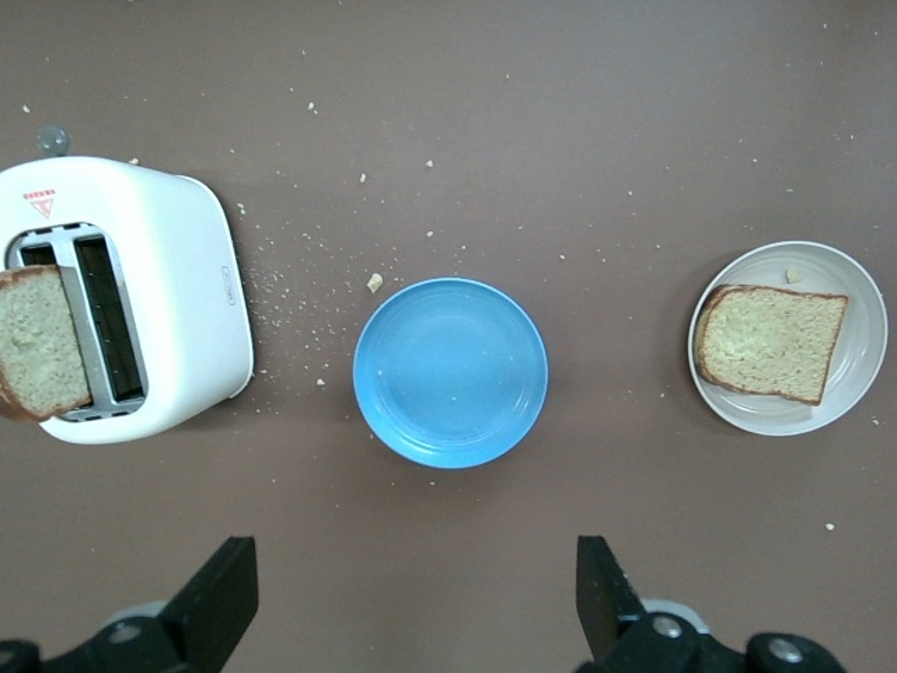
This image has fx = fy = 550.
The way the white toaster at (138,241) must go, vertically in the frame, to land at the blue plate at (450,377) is down.
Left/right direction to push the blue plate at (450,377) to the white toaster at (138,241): left.
